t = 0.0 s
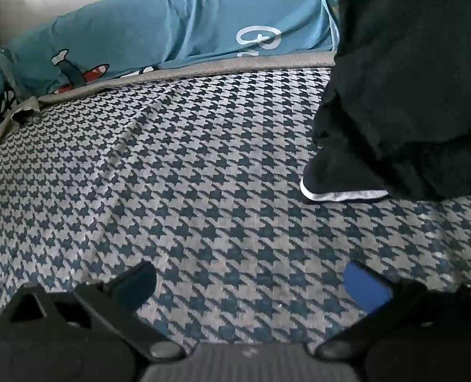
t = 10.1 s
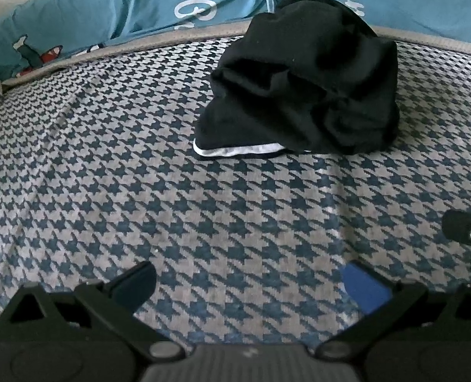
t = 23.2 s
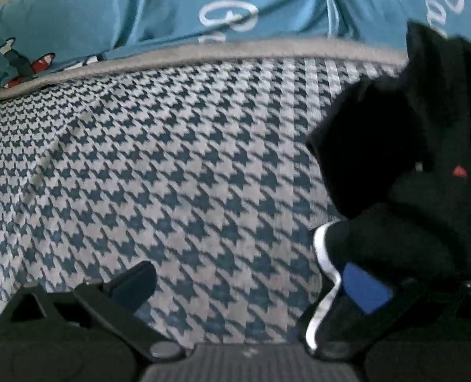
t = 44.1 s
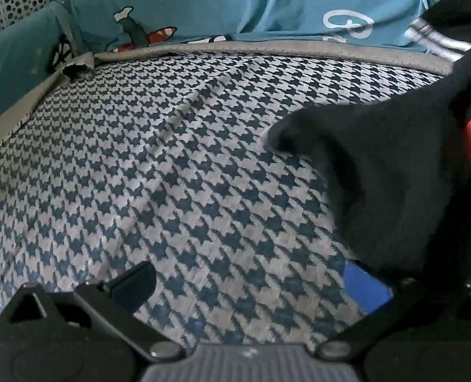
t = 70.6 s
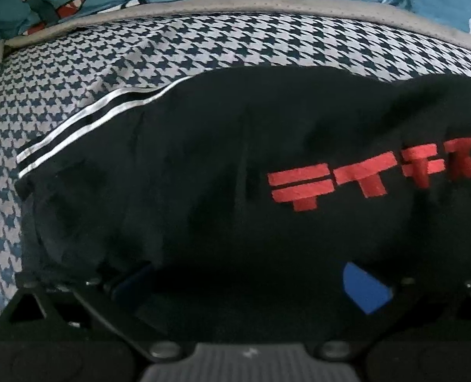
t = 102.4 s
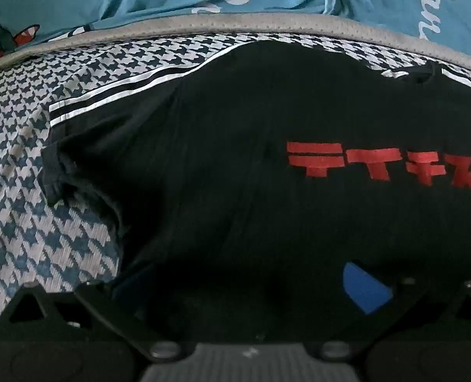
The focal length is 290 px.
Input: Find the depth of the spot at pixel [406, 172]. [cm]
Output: ~19 cm
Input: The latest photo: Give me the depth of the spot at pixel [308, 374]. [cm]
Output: ~5 cm
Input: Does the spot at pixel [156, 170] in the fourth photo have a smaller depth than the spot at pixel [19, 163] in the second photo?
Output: yes
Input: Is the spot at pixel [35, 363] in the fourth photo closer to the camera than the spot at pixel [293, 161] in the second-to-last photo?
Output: yes
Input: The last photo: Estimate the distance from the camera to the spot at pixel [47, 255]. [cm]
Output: ~16 cm
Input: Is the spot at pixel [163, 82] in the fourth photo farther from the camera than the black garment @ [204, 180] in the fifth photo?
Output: yes
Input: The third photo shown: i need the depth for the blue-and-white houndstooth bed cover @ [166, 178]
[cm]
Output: ~23 cm
